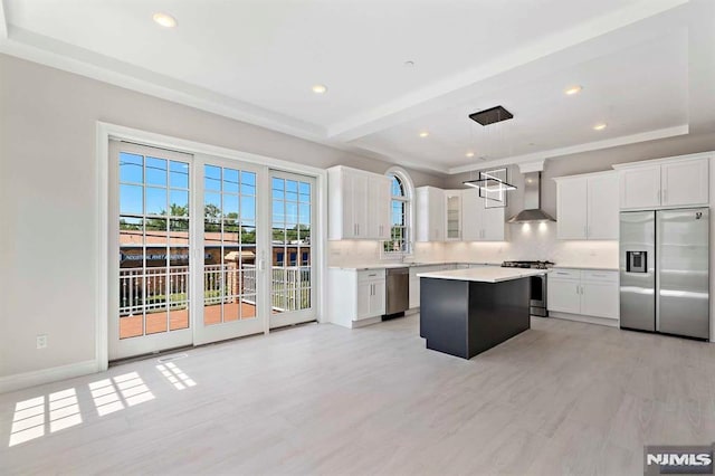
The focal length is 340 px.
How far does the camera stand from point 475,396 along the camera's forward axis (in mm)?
2928

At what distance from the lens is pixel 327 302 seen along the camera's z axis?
5645 millimetres

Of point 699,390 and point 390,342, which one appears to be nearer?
point 699,390

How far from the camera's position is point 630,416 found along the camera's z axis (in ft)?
8.47

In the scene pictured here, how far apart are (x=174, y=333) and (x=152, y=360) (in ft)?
1.33

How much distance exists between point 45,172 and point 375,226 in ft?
14.5

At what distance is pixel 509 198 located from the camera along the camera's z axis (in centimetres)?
704

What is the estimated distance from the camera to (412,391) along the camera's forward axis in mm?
3004

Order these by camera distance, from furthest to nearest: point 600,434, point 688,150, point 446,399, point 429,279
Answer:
point 688,150 > point 429,279 > point 446,399 > point 600,434

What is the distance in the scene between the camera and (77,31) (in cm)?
288

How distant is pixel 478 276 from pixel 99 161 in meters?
4.22

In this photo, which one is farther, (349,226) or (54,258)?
(349,226)

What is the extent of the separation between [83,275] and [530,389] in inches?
172

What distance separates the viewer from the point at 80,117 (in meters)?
3.33

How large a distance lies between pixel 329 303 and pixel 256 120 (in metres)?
3.00

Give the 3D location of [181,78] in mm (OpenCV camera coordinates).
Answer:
(-1883, -1704, 3648)

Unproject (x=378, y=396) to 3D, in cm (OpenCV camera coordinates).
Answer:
(18, 135, 292)

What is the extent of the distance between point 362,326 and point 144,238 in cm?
323

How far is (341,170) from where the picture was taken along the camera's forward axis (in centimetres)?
547

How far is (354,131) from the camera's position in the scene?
492cm

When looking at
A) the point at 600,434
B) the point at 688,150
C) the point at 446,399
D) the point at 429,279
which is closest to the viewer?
the point at 600,434

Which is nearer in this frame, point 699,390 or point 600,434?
point 600,434

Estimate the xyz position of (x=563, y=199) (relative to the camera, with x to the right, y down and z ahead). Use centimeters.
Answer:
(369, -69, 610)
